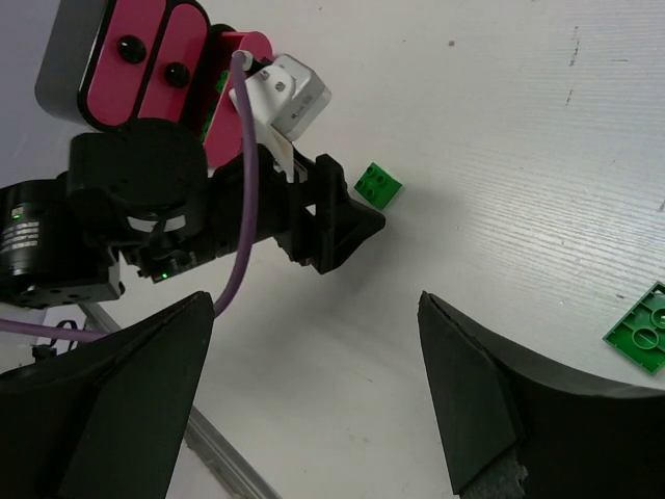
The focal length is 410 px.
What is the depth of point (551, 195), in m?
0.31
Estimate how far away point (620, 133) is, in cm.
28.6
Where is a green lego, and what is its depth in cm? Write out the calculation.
Pixel: (375, 186)
Endpoints: (363, 176), (392, 199)
Size in the image = √((392 − 363)² + (199 − 176)²) = 37 px
Physical size ≈ 3.6 cm
Depth = focal length × physical size / size in the image = 410 × 3.6 / 37 = 39.9 cm
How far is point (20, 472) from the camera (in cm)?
6.2
